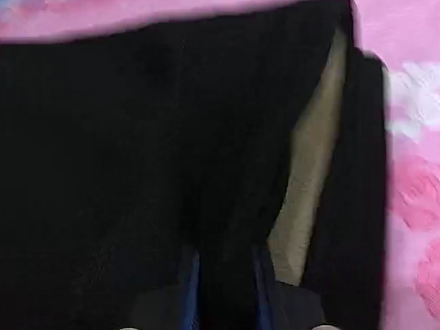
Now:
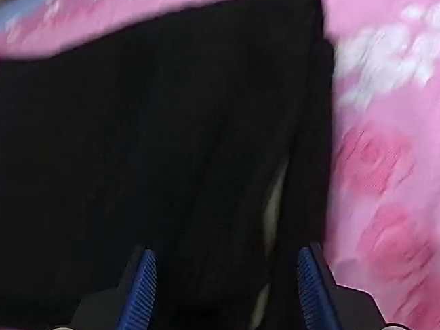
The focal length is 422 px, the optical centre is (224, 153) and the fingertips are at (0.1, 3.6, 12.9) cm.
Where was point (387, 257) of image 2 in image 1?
out of view
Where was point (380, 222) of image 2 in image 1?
[433, 255]
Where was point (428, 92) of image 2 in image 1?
out of view
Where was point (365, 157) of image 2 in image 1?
[415, 190]
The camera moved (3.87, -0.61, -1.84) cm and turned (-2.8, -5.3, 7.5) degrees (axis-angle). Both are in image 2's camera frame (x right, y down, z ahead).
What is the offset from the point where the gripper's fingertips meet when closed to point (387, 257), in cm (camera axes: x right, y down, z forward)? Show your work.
Same point in image 1: out of view, so can't triangulate
Depth ≈ 15.5 cm
Right of the camera ≈ 6.4 cm
Down from the camera ≈ 4.1 cm
Offset = (right, down, depth) - fingertips = (6.4, 4.1, 15.5) - (0.1, 3.6, 12.9) = (6.3, 0.5, 2.6) cm
Would closing now pinch that exact spot? no
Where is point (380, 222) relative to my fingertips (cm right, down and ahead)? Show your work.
Same point in image 1: (433, 255)
Lens distortion: too large to triangulate
Depth ≈ 16.6 cm
Right of the camera ≈ 6.5 cm
Down from the camera ≈ 2.9 cm
Offset = (right, down, depth) - fingertips = (6.5, 2.9, 16.6) - (0.1, 3.6, 12.9) = (6.4, -0.7, 3.7) cm
Would closing now pinch that exact spot? no
